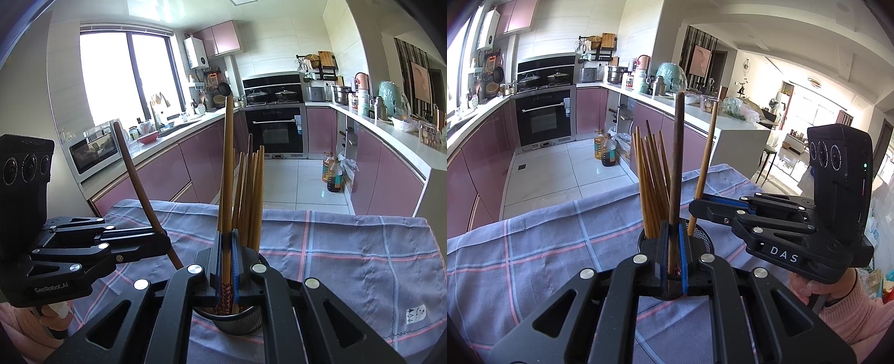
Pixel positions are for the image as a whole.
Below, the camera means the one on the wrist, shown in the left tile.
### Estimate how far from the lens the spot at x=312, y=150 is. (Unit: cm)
205.3 cm

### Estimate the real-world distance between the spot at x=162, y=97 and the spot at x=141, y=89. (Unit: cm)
41.6 cm

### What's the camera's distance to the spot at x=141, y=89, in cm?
141.7 cm

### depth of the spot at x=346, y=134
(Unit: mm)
1233 mm

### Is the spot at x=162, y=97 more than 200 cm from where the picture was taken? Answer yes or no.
No

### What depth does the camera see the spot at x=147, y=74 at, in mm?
1483 mm

